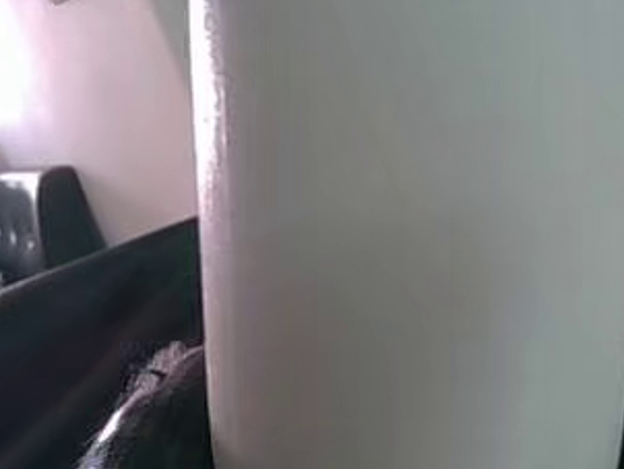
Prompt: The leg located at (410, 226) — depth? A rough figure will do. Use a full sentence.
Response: The range from the camera to the leg located at (410, 226) is 6 centimetres.

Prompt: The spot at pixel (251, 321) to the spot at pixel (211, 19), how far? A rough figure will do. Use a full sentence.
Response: Measured in 3D, the distance from the spot at pixel (251, 321) to the spot at pixel (211, 19) is 2 centimetres.

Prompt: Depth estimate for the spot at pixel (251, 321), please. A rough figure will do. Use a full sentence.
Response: The z-distance from the camera to the spot at pixel (251, 321) is 6 centimetres.

